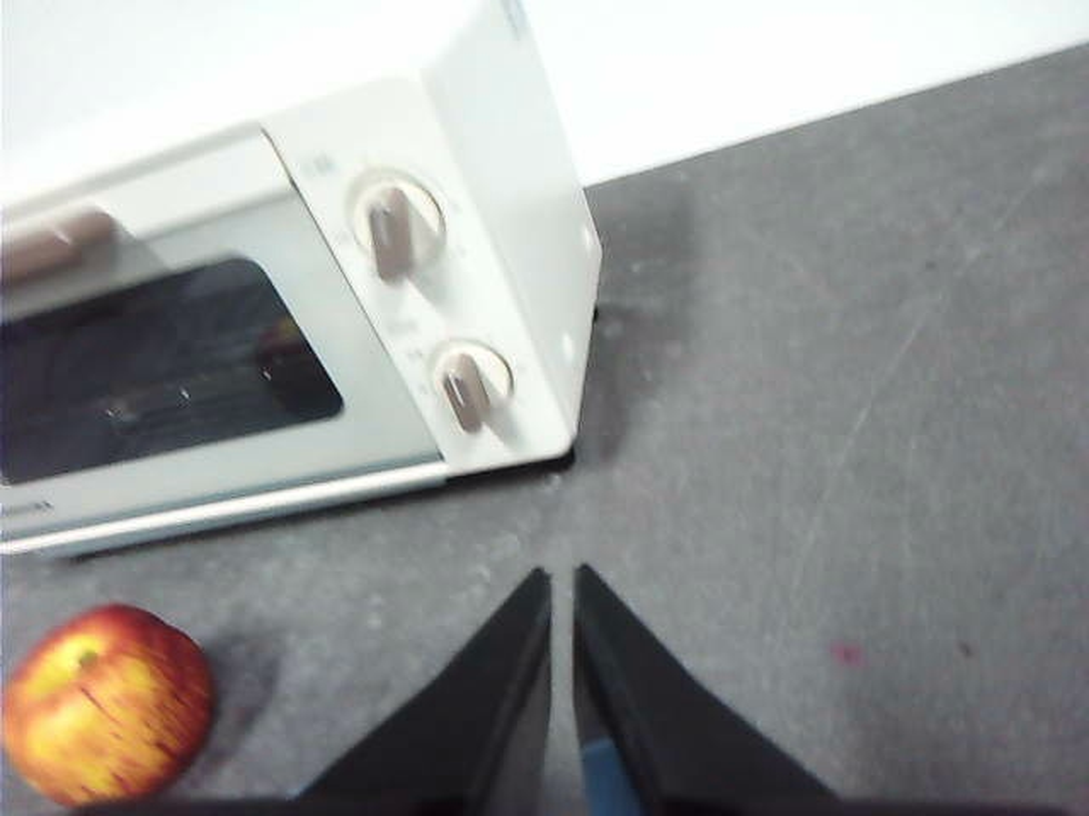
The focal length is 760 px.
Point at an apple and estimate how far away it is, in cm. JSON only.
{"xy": [108, 704], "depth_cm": 28.0}
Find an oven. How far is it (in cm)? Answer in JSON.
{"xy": [291, 289], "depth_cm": 32.3}
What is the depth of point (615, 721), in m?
0.079
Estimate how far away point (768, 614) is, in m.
0.288
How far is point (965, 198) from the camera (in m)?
0.490
